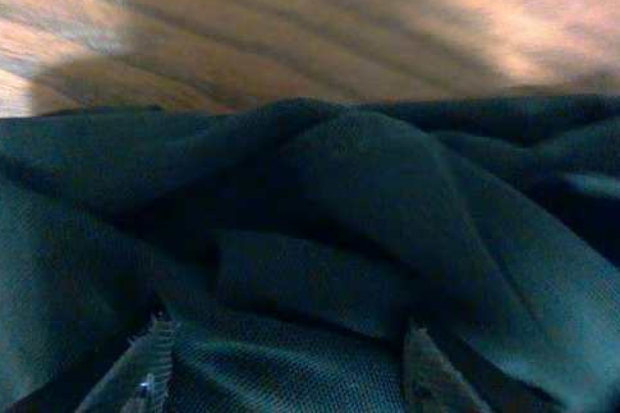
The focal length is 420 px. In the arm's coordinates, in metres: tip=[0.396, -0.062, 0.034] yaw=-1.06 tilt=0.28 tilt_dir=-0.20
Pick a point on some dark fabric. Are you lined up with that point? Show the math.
Dark fabric: at (304, 220)
Going straight down, the gripper lands at: (277, 329)
Gap right in the image ≈ 0.012 m
Gap up in the image ≈ 0.019 m
Image right, in the arm's axes = (cos(yaw), sin(yaw)) = (cos(-1.06), sin(-1.06)) = (0.489, -0.872)
Image up, in the arm's axes = (-sin(yaw), cos(yaw)) = (0.872, 0.489)
Move = gap right × image right + gap up × image up = 0.012 × (0.489, -0.872) + 0.019 × (0.872, 0.489) = (0.022, -0.001) m
Target = tip + move = (0.396, -0.062) + (0.022, -0.001) = (0.418, -0.063) m
Distance to move = √(0.022² + (-0.001)²) = 0.022 m
Lined up (within 0.02 m)? 0.022 ≥ 0.02, so no
